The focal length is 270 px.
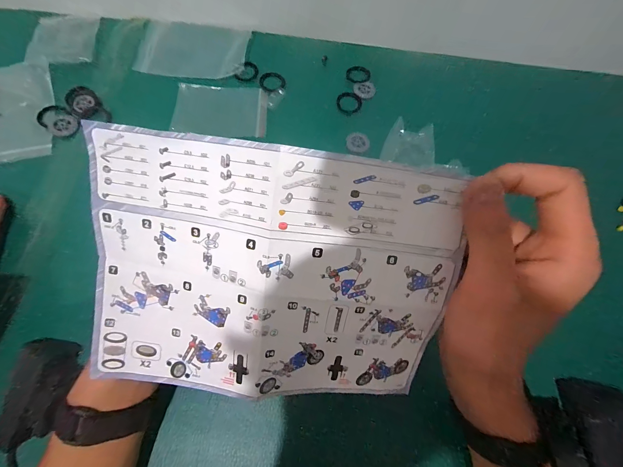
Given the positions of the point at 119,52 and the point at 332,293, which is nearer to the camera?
the point at 332,293

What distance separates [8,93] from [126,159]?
41.3 cm

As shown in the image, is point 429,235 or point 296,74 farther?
point 296,74

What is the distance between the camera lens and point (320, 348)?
18.3 centimetres

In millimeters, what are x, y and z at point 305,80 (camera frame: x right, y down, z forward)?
(-10, -233, 412)

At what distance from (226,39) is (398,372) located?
0.502 meters

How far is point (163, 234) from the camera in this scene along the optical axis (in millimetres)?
167

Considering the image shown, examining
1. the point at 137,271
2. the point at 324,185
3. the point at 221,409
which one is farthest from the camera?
the point at 221,409

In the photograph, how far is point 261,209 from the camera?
0.149 meters

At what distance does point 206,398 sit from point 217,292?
178 mm

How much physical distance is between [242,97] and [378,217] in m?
0.331

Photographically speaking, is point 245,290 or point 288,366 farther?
point 288,366

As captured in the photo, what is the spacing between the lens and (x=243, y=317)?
169 millimetres

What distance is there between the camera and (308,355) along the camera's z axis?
18.4cm

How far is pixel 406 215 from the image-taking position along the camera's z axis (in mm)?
158

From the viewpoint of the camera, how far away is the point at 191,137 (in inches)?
5.82

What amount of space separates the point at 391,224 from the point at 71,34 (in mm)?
564

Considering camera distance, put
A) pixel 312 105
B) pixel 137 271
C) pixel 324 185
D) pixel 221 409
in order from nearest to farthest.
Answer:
pixel 324 185, pixel 137 271, pixel 221 409, pixel 312 105

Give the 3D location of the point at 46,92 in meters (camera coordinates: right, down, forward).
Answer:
(-0.379, -0.201, 0.386)

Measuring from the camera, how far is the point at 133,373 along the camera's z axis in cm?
18.8

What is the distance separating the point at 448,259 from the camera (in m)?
0.162

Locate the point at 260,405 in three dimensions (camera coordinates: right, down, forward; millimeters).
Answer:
(-53, 179, 282)

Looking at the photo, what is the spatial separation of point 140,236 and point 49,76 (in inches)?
16.29
